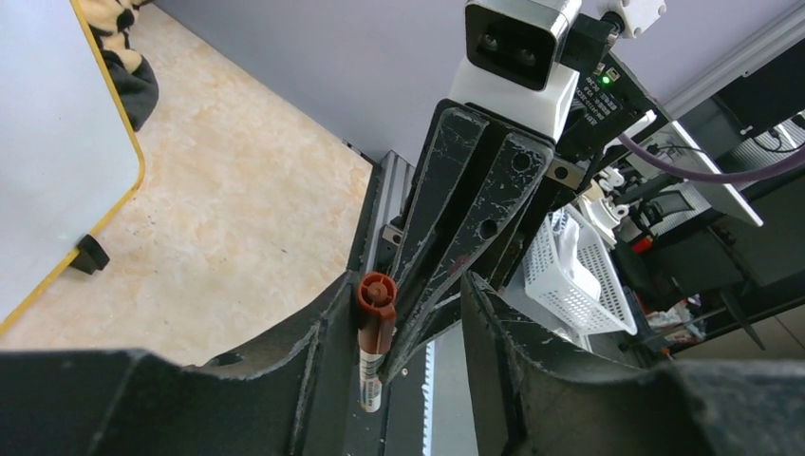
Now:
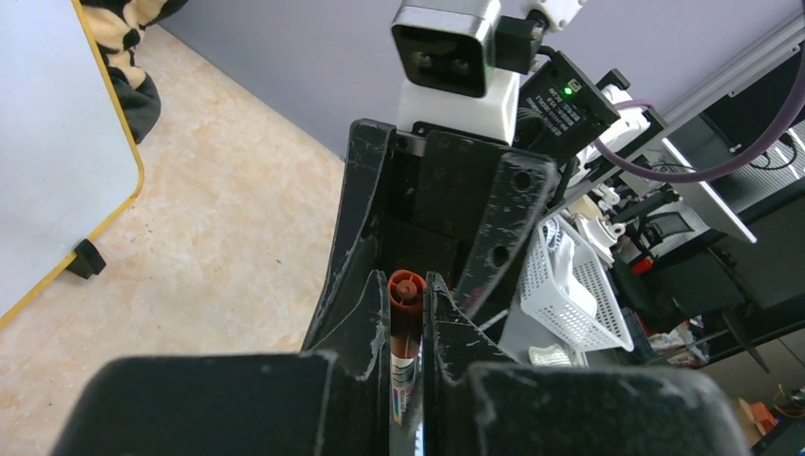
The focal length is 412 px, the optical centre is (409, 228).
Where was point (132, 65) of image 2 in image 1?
[127, 47]
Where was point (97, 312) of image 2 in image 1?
[102, 308]
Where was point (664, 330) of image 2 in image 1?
[663, 308]
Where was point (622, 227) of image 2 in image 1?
[625, 208]
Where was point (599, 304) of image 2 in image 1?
[603, 287]
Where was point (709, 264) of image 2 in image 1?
[708, 243]
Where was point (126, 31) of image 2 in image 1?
[120, 12]
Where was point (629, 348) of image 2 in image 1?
[633, 331]
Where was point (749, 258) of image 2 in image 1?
[748, 236]
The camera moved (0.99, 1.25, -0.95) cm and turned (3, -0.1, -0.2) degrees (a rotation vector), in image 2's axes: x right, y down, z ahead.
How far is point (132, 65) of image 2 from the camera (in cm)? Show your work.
Match in image 1: (127, 47)
Lens distortion: small
With the camera's turn undone = (127, 47) rotated by (-3, 0.1, 0.2) degrees = (135, 71)
Disparity in y = 71 − 65 = 6 px, too small to triangulate
Estimated depth ≈ 51.1 cm
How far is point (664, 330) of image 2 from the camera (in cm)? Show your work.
Match in image 1: (663, 308)
Lens distortion: small
With the camera's turn undone = (663, 308) rotated by (-3, 0.1, 0.2) degrees = (667, 332)
Disparity in x = 667 − 664 = 3 px, too small to triangulate
Estimated depth ≈ 320.5 cm
